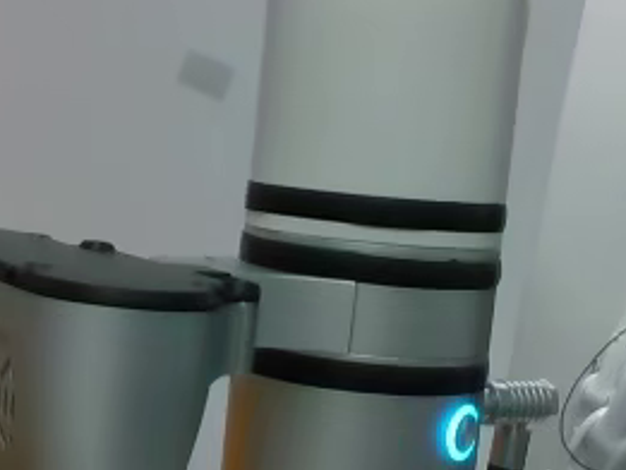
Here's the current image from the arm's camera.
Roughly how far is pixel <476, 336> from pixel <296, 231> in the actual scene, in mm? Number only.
49
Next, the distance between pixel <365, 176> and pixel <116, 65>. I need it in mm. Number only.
552
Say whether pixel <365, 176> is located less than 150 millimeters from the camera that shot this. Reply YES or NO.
NO
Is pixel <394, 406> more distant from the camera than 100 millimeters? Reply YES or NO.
YES
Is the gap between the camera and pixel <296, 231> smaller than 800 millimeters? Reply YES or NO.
YES
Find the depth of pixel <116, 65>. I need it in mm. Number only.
858
